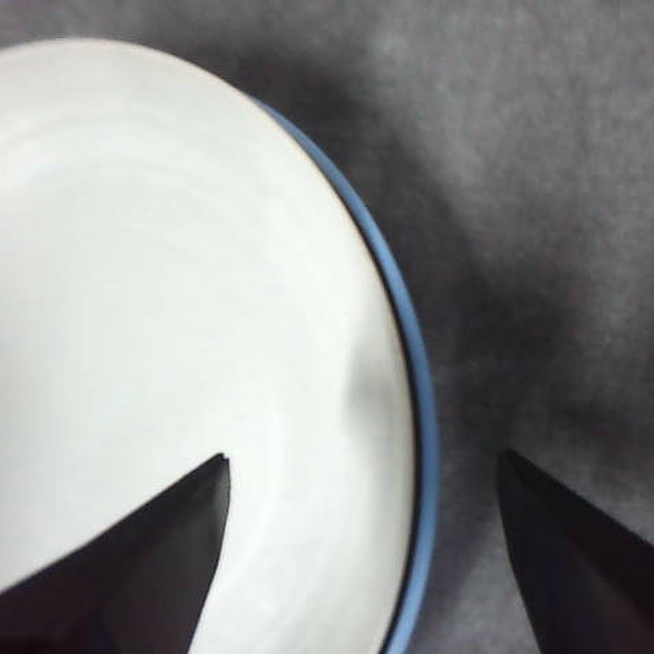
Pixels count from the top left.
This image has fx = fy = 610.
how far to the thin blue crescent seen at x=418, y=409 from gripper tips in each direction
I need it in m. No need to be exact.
Right by 0.01 meters / up by 0.01 meters / forward by 0.01 meters.
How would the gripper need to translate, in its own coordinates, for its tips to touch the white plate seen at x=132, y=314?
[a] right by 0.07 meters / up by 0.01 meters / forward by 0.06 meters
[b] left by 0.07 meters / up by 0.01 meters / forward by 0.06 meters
b
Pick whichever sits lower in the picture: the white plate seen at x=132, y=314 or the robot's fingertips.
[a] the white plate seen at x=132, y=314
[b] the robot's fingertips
b
